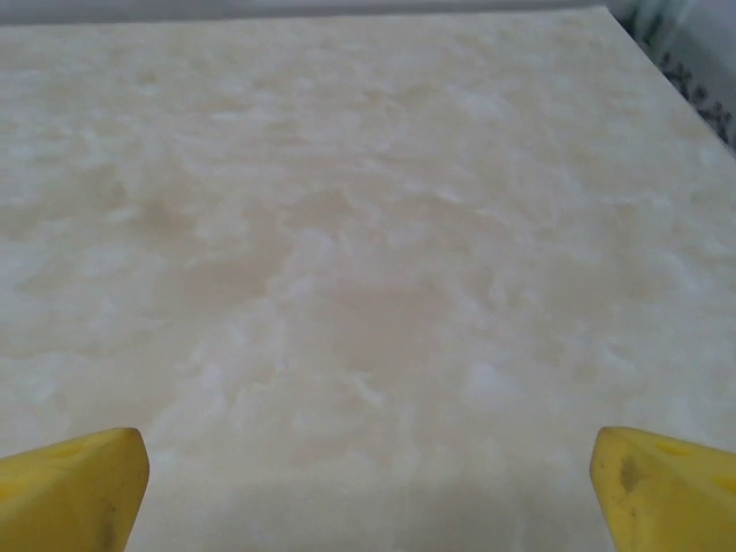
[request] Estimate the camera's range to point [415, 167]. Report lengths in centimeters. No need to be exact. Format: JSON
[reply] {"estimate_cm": 27}
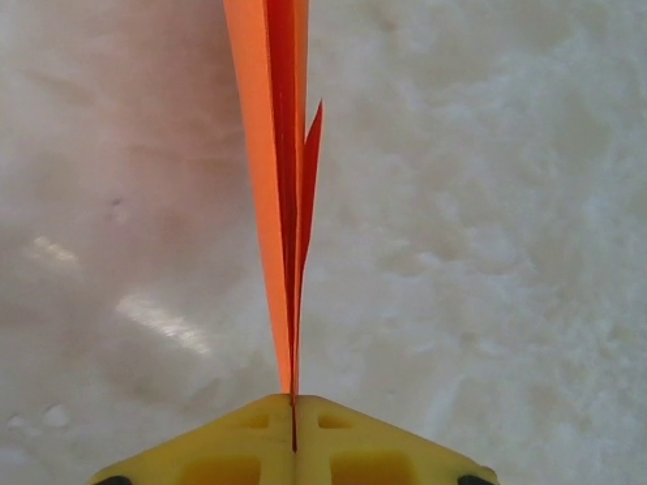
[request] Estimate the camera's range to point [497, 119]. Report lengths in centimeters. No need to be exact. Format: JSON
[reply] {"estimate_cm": 29}
